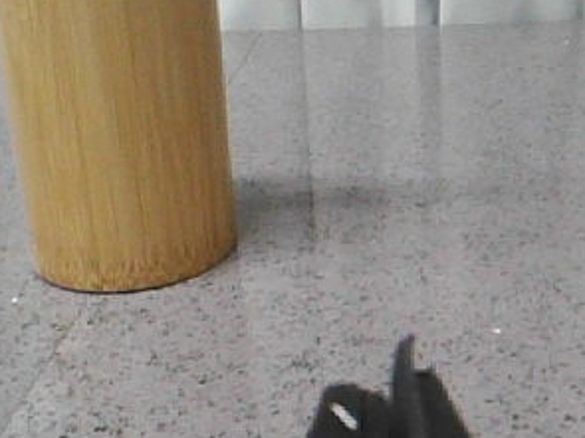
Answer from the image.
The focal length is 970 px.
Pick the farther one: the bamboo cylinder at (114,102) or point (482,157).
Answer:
Point (482,157)
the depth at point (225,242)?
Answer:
393 mm
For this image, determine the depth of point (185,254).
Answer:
376 mm
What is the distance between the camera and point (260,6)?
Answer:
767 mm
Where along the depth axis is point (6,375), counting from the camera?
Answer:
328 mm
